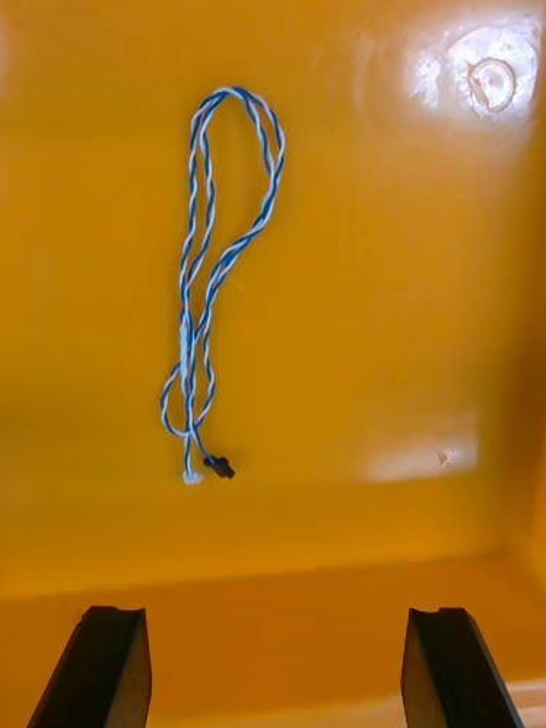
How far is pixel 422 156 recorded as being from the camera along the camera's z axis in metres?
0.213

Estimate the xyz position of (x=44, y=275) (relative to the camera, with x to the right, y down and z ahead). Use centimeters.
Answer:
(-8.4, -3.3, 21.2)

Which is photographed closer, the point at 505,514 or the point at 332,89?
the point at 332,89

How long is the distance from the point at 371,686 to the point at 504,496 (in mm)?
108

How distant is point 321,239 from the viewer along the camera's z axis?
0.722 feet

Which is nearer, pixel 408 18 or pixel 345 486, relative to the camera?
pixel 408 18

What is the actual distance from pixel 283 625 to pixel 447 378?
131 mm

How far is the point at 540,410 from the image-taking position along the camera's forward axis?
263 millimetres

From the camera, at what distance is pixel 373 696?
0.756 feet

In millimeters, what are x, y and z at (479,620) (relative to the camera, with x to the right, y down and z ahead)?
(94, 117, 263)

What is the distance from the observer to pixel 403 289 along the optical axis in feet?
0.762

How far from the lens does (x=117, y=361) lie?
229 millimetres

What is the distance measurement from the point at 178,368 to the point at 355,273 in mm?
80

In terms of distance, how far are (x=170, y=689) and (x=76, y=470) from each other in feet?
0.313

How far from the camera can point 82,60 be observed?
18.7 centimetres

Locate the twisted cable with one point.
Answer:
(210, 275)

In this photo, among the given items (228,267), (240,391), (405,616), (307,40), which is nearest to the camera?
(307,40)

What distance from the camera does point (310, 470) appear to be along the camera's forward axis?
260mm
